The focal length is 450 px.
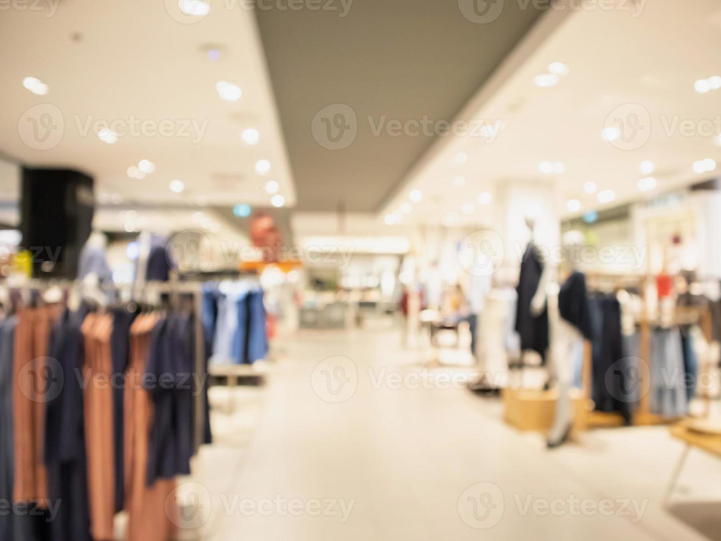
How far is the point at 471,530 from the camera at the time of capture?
271 cm

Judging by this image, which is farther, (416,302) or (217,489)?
(416,302)

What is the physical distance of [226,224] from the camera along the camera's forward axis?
16.3m

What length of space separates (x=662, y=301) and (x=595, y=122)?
2.50 m

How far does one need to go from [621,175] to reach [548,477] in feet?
21.0

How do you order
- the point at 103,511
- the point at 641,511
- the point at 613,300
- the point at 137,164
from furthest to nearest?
the point at 137,164
the point at 613,300
the point at 641,511
the point at 103,511

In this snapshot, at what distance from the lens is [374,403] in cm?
574

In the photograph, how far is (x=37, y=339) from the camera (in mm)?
2329

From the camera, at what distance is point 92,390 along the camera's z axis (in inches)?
93.0

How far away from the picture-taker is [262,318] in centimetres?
514

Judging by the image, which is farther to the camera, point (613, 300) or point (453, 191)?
point (453, 191)

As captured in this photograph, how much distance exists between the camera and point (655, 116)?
512 cm

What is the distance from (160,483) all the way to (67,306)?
1.10 metres

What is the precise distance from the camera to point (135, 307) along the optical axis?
2.63m

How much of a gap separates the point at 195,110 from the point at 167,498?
165 inches

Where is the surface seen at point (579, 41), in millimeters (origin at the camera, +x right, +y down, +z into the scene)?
(1728, -1807, 3478)

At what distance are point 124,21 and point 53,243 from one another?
582 centimetres

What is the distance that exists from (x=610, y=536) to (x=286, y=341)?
34.2 ft

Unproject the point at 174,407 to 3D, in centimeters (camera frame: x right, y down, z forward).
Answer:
(-100, 73, 242)

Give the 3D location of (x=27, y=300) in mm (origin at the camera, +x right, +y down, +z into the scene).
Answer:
(-1834, 166, 2514)

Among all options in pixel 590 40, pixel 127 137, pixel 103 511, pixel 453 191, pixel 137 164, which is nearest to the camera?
pixel 103 511

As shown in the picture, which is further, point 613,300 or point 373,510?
point 613,300

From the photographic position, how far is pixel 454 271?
12.0m
